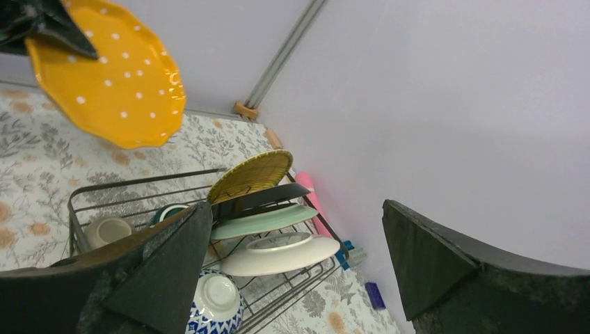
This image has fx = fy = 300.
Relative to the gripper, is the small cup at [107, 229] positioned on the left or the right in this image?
Left
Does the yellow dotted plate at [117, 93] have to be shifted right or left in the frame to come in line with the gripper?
Right
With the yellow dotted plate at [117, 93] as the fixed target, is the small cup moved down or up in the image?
Up
